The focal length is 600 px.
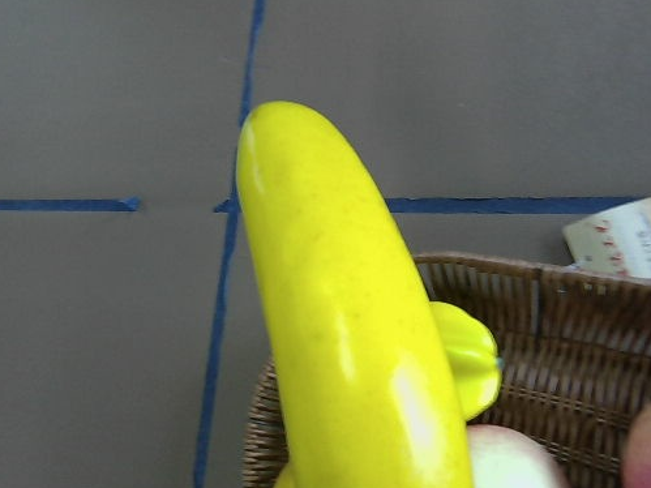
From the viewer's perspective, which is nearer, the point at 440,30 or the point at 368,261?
the point at 368,261

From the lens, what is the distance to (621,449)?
0.900 feet

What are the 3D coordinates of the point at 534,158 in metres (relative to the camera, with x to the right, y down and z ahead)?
(0.123, -0.050, 0.358)

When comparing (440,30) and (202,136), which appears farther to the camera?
(202,136)

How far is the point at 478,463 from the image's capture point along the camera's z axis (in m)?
0.259

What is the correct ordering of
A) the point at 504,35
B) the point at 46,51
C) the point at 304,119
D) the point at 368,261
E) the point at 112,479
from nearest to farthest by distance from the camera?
the point at 368,261 < the point at 304,119 < the point at 504,35 < the point at 112,479 < the point at 46,51

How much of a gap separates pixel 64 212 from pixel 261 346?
0.755 ft

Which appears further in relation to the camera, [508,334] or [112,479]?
[112,479]

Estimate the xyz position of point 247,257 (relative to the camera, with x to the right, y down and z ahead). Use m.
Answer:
(-0.056, 0.010, 0.432)

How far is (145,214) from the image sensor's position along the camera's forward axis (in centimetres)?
48.0

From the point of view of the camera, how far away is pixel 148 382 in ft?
1.477

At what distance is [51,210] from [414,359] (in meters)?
0.486

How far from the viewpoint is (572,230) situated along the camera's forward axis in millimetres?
334

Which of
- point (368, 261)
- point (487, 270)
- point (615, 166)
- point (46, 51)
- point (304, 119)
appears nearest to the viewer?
point (368, 261)

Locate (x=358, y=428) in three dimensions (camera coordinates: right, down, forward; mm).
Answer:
(6, 34, 111)

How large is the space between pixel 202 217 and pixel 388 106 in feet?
0.525

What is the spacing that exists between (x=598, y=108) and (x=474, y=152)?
72 millimetres

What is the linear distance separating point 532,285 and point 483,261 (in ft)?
0.084

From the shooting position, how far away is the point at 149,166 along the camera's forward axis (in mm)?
487

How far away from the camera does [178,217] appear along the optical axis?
1.527ft

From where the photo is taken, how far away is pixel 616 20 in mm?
353

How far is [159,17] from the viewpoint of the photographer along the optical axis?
511mm
